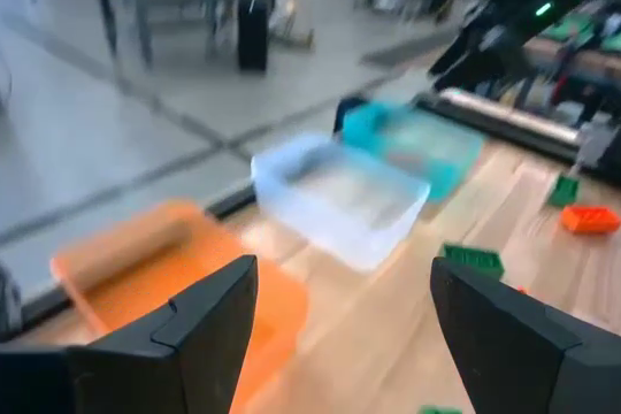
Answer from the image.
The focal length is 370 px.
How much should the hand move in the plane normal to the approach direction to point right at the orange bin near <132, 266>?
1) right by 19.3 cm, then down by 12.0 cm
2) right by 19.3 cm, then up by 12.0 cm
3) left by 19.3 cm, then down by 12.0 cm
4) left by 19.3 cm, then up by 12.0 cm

3)

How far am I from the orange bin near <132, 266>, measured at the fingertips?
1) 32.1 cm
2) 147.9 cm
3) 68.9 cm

1)

